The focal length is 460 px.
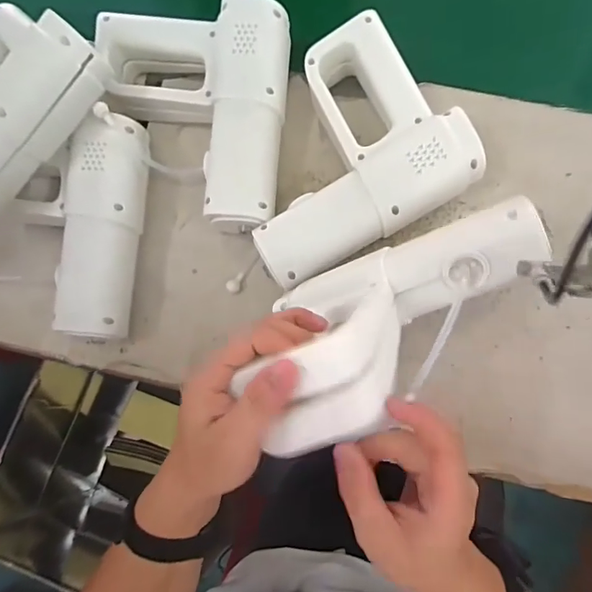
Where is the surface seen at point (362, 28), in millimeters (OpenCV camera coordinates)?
(60, -241, 424)

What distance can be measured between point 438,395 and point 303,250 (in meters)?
0.181

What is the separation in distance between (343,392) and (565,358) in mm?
261

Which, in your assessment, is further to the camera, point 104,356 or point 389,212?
point 104,356

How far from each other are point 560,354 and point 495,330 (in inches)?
2.36

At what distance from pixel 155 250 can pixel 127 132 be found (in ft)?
0.375

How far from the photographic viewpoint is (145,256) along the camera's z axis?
1.552ft

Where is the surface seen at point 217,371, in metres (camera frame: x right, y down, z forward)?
(-0.045, 0.044, 0.263)

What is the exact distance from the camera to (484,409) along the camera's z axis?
417 millimetres

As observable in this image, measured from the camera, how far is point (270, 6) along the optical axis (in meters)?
0.434

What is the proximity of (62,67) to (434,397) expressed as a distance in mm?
424

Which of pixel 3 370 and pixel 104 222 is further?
pixel 3 370

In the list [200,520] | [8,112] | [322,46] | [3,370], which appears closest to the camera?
[200,520]

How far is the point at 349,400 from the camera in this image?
0.268 m

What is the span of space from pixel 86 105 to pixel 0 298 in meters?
0.230

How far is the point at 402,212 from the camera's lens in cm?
40.1

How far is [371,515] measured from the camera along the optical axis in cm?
26.5

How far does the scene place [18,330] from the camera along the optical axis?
1.624ft

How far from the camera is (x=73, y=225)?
427mm

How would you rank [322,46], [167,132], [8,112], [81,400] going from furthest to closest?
[81,400], [167,132], [322,46], [8,112]

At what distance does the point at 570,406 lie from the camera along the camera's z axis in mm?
405

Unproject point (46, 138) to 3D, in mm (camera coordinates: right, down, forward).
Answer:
(-215, -135, 404)

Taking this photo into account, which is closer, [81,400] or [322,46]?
[322,46]
